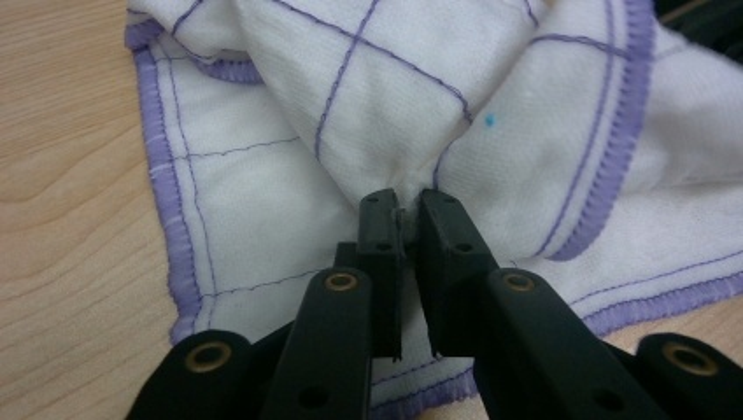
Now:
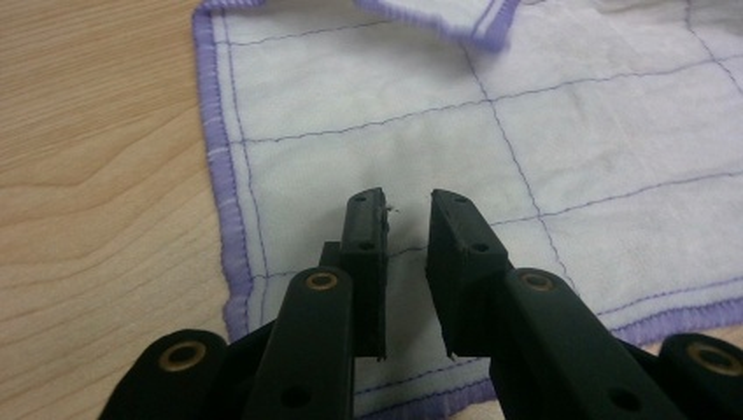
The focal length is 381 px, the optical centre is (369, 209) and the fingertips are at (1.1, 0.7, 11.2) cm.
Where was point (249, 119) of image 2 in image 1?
[194, 134]
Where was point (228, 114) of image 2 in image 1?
[172, 131]
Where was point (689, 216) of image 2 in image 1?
[634, 209]
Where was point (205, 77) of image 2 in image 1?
[148, 96]
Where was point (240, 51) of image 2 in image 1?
[181, 66]
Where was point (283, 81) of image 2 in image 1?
[226, 94]
